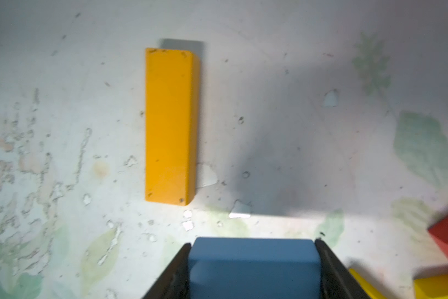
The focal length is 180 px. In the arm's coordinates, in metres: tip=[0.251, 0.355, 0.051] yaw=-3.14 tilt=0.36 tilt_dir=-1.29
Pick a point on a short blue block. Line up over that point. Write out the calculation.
Short blue block: at (254, 269)
Spot straight below the gripper: (248, 247)
Offset right in the image ≈ 0.004 m
Offset up in the image ≈ 0.005 m (measured parallel to the ground, though from here the point appears below the landing spot)
Image right, in the arm's axes = (cos(yaw), sin(yaw)) = (cos(-3.14), sin(-3.14)) = (-1.000, -0.002)
Image up, in the arm's axes = (-sin(yaw), cos(yaw)) = (0.002, -1.000)
Move = offset right × image right + offset up × image up = 0.004 × (-1.000, -0.002) + 0.005 × (0.002, -1.000) = (-0.004, -0.005) m
Target = tip + move = (0.251, 0.355) + (-0.004, -0.005) = (0.247, 0.350) m
Length of the move = √((-0.004)² + (-0.005)²) = 0.006 m
Lined up to begin with (within 0.02 m)? 0.006 < 0.02, so yes
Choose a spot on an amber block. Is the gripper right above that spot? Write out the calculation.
Amber block: at (169, 123)
Spot straight below the gripper: (248, 247)
Offset right in the image ≈ -0.052 m
Offset up in the image ≈ 0.058 m
Image right, in the arm's axes = (cos(yaw), sin(yaw)) = (cos(-3.14), sin(-3.14)) = (-1.000, -0.002)
Image up, in the arm's axes = (-sin(yaw), cos(yaw)) = (0.002, -1.000)
Move = offset right × image right + offset up × image up = -0.052 × (-1.000, -0.002) + 0.058 × (0.002, -1.000) = (0.052, -0.058) m
Target = tip + move = (0.251, 0.355) + (0.052, -0.058) = (0.303, 0.297) m
Length of the move = √(0.052² + (-0.058)²) = 0.078 m
Lined up (within 0.02 m)? 0.078 ≥ 0.02, so no
